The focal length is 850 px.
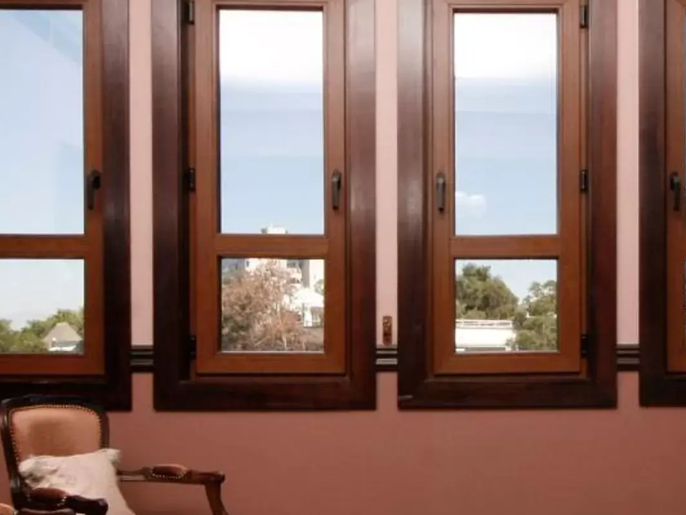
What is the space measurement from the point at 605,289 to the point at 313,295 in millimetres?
1214

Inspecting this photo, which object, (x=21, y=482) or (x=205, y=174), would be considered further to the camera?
(x=205, y=174)

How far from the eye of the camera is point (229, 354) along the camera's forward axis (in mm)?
3636

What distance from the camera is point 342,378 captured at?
3497 mm

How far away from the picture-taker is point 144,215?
3.65 metres

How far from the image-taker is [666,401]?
10.7 feet

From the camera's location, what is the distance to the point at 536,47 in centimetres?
362

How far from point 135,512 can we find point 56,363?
0.71m

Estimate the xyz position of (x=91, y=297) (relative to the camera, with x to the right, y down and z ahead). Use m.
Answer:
(-1.00, 0.18, 3.74)

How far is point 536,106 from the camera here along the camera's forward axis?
358 cm

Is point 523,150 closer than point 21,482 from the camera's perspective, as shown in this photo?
No

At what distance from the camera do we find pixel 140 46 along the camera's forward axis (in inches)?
146

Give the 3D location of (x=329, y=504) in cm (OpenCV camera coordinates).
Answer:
(-4, 100, 341)

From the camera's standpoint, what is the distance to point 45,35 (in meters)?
3.91

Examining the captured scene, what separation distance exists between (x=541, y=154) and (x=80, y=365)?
210 cm

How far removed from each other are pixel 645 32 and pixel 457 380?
1609 millimetres

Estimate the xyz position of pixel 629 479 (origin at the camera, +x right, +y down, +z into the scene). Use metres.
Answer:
(1.17, 0.90, 3.25)

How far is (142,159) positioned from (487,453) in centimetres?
183

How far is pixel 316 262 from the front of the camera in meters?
3.63

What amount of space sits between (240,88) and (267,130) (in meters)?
0.21

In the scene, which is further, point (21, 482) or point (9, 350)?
point (9, 350)
